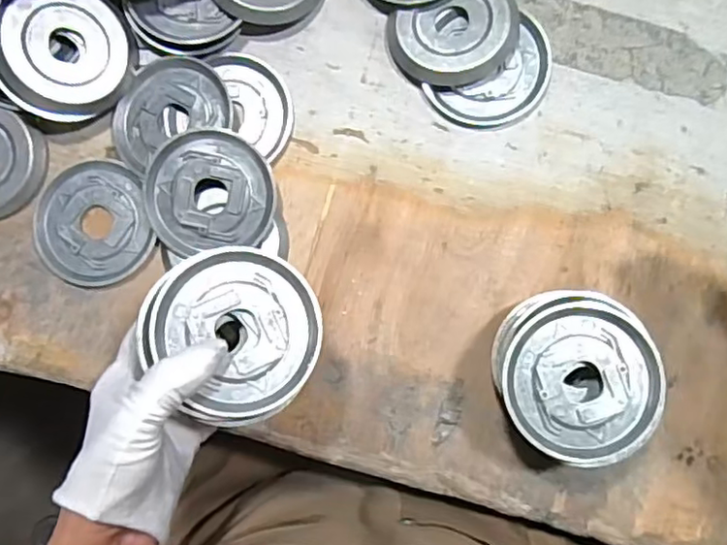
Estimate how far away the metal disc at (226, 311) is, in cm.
32.5
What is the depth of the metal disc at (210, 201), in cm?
40.9
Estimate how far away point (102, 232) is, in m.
0.420
